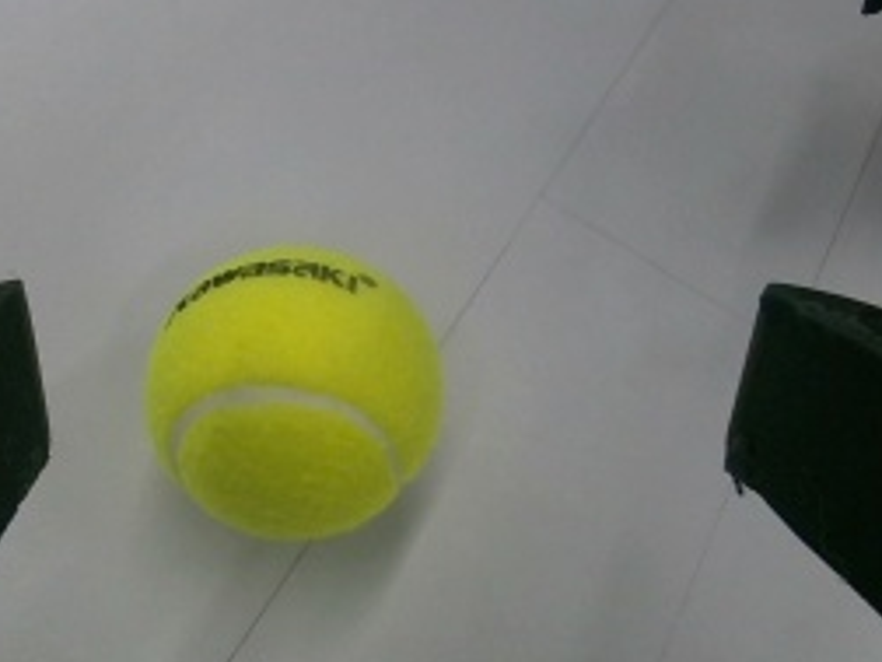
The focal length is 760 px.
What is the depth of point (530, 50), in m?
0.28
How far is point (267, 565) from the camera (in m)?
0.19
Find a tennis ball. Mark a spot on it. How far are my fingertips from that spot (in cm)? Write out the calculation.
Where the fingertips would meet: pixel (373, 349), depth ~ 10.8 cm
Tennis ball: pixel (295, 366), depth ~ 14.4 cm
Forward = object depth - fingertip depth = 14.4 - 10.8 = 3.6 cm
Right of the fingertips ~ -1.3 cm
Down from the fingertips ~ 0.2 cm
Distance = sqrt(forward**2 + right**2 + down**2) = sqrt(3.6**2 + (-1.3)**2 + 0.2**2) = 3.8 cm
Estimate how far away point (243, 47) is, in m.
0.26
